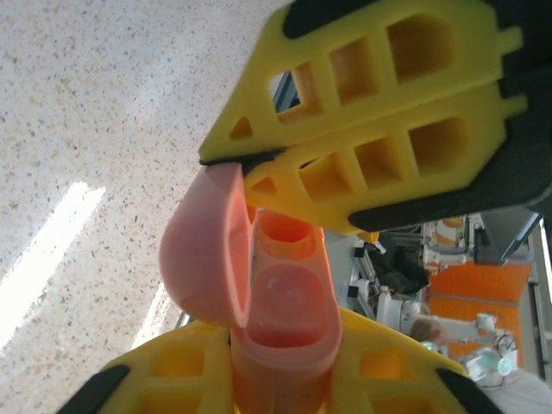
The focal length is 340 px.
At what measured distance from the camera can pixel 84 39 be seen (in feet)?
0.770

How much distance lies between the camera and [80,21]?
232mm

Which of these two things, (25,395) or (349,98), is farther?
(25,395)

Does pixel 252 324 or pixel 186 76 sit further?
pixel 186 76

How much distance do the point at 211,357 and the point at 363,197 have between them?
45mm

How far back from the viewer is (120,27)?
260 millimetres

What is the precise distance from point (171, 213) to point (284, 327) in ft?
0.866

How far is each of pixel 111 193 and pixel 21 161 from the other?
0.209 feet

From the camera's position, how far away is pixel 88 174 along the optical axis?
0.782 feet

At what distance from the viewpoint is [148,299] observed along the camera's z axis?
287mm

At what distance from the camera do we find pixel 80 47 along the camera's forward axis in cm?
23.2

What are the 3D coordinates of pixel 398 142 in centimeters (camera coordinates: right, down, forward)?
(2.4, -1.3, 6.6)

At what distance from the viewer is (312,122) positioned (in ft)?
0.222

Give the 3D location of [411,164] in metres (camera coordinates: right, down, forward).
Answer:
(0.027, -0.009, 0.067)

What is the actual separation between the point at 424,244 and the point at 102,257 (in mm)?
3365

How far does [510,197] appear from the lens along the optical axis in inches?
2.56

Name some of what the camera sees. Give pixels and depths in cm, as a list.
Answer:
- lid [203,250]: 5.2 cm

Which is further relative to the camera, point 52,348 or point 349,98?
point 52,348
